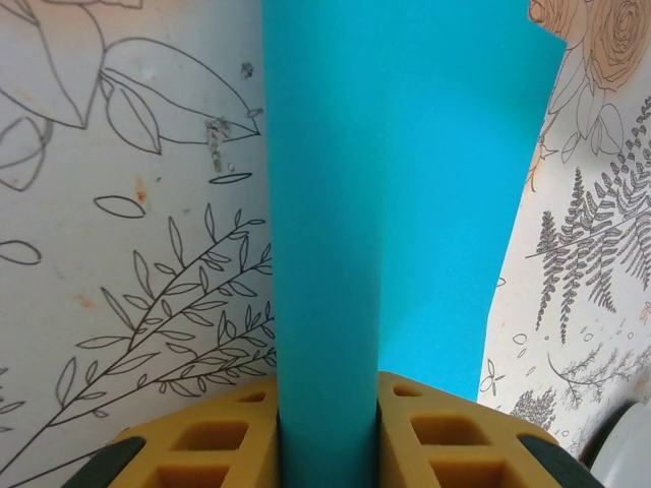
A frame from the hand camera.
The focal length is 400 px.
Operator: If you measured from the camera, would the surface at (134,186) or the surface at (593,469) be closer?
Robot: The surface at (134,186).
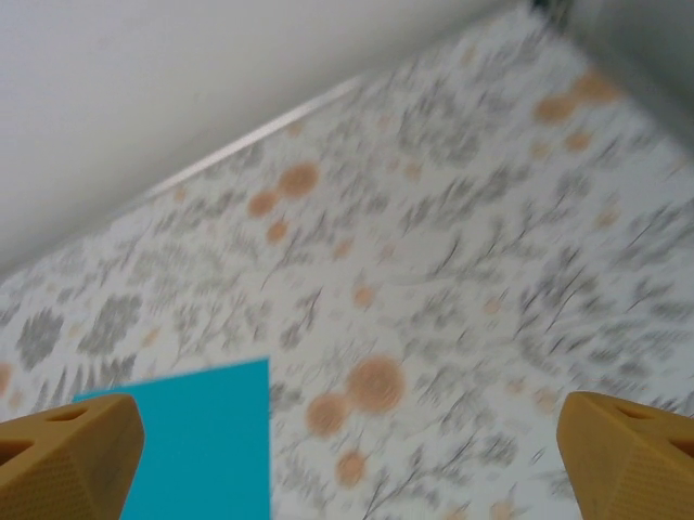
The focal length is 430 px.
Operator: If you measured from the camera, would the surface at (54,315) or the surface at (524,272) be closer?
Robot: The surface at (524,272).
